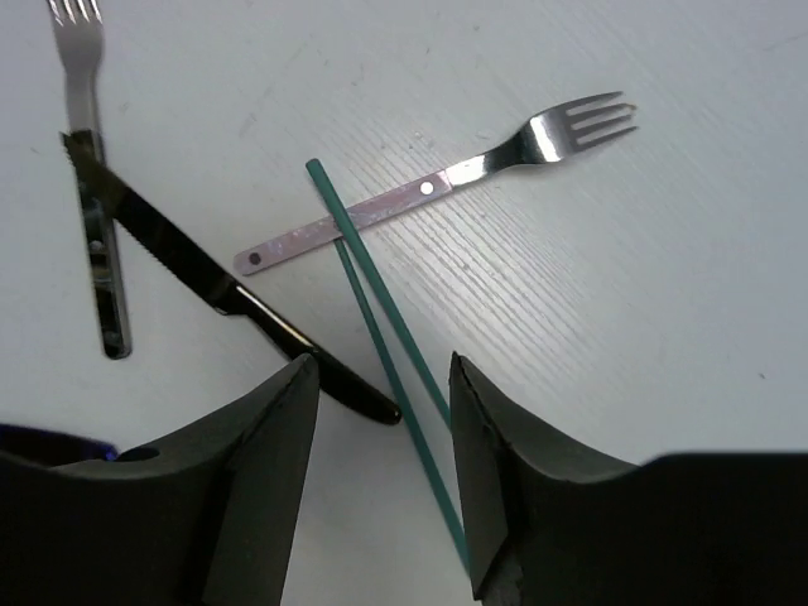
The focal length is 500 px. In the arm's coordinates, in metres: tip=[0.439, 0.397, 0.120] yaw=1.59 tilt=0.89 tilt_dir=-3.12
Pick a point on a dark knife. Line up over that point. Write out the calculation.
Dark knife: pixel (144, 221)
Where the gripper would land: (392, 343)
Offset right in the image ≈ -0.124 m
Offset up in the image ≈ 0.059 m
Image right, in the arm's axes = (cos(yaw), sin(yaw)) = (cos(1.59), sin(1.59)) = (-0.019, 1.000)
Image up, in the arm's axes = (-sin(yaw), cos(yaw)) = (-1.000, -0.019)
Move = offset right × image right + offset up × image up = -0.124 × (-0.019, 1.000) + 0.059 × (-1.000, -0.019) = (-0.057, -0.125) m
Target = tip + move = (0.439, 0.397) + (-0.057, -0.125) = (0.382, 0.272) m
Distance to move = √((-0.057)² + (-0.125)²) = 0.137 m
Lined up before moving (within 0.02 m)? 0.137 ≥ 0.02, so no
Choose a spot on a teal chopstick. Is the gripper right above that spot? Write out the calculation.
Teal chopstick: pixel (316, 169)
Where the gripper would land: (392, 343)
Offset right in the image ≈ -0.038 m
Offset up in the image ≈ 0.087 m
Image right, in the arm's axes = (cos(yaw), sin(yaw)) = (cos(1.59), sin(1.59)) = (-0.019, 1.000)
Image up, in the arm's axes = (-sin(yaw), cos(yaw)) = (-1.000, -0.019)
Move = offset right × image right + offset up × image up = -0.038 × (-0.019, 1.000) + 0.087 × (-1.000, -0.019) = (-0.086, -0.040) m
Target = tip + move = (0.439, 0.397) + (-0.086, -0.040) = (0.353, 0.357) m
Distance to move = √((-0.086)² + (-0.040)²) = 0.095 m
Lined up (within 0.02 m)? 0.095 ≥ 0.02, so no
